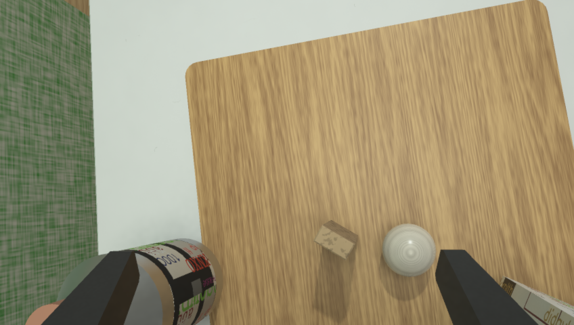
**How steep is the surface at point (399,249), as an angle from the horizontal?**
about 26°

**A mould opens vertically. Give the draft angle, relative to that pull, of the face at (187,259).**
about 0°

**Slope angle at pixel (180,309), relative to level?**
about 90°

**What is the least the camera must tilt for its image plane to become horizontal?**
about 12°

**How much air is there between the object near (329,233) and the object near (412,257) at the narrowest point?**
about 1.7 centimeters

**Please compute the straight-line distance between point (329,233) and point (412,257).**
about 5.9 centimeters

